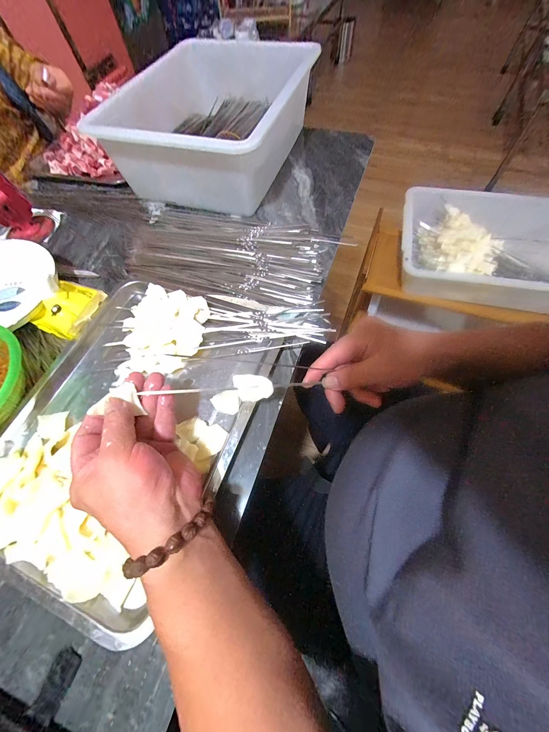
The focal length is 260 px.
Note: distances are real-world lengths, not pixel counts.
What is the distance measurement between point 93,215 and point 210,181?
0.832 ft

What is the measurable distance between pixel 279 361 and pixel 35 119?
3.149 ft

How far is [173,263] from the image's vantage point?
1.465 ft

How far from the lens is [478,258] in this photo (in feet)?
1.83

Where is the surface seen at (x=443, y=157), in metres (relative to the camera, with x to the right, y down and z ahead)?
(1.238, -1.528, 1.897)

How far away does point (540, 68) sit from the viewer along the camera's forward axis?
125.1 centimetres

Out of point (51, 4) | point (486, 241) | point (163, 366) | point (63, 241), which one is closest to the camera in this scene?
point (163, 366)

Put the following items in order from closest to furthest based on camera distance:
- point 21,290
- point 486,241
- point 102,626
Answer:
point 102,626, point 21,290, point 486,241

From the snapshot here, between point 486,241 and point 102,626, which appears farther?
point 486,241

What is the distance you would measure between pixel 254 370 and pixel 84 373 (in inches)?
9.56

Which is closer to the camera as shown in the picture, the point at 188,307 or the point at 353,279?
the point at 188,307

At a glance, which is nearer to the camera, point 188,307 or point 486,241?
point 188,307

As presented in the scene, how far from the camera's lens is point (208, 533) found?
0.722ft

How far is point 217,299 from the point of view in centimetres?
39.9

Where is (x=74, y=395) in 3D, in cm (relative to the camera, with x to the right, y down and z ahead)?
(-27.4, 4.1, 35.5)

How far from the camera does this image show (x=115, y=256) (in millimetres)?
467

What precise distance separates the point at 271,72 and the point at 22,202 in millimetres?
577

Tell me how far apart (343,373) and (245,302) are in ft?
0.65

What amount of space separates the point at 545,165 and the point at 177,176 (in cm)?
220.6

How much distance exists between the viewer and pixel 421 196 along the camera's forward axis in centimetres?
60.0

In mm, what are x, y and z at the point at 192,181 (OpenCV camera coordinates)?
(-153, -343, 481)

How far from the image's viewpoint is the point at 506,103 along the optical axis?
64.03 inches

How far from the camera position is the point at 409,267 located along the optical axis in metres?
0.53
